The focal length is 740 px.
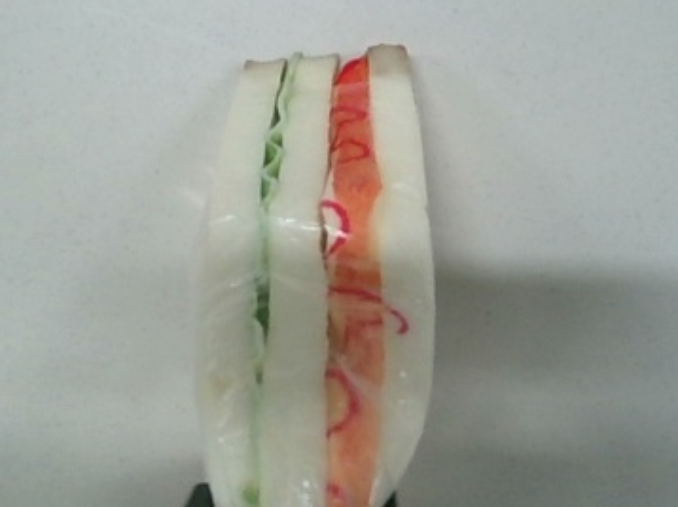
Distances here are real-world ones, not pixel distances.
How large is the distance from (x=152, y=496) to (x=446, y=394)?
9.9cm

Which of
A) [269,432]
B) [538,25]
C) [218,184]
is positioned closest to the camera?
[269,432]

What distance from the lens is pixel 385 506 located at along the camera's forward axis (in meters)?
0.142

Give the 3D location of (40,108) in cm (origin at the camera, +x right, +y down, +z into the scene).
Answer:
(-8.6, -4.1, 21.4)

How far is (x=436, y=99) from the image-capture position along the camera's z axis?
211mm

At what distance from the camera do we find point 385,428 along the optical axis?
136 mm

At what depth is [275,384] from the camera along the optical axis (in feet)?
0.450

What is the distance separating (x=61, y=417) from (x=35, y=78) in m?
0.102

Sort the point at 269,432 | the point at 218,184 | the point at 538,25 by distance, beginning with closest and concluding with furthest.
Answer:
1. the point at 269,432
2. the point at 218,184
3. the point at 538,25

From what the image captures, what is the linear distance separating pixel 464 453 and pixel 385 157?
0.112 metres

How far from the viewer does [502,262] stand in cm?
21.8

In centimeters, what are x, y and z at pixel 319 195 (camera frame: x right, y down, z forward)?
(-0.4, -1.2, 15.0)

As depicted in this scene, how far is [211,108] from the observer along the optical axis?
21.3 cm

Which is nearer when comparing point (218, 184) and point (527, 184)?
point (218, 184)

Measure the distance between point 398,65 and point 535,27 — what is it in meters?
0.042

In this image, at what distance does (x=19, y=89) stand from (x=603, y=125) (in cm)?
16.7

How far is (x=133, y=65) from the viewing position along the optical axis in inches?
8.32

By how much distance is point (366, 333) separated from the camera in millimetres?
140

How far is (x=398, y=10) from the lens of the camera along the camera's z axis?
20.8cm

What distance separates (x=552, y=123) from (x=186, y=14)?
10.8 centimetres

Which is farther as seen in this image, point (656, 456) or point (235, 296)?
point (656, 456)

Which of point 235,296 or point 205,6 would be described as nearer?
point 235,296

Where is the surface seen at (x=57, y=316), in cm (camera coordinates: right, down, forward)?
(-8.5, 1.9, 22.4)
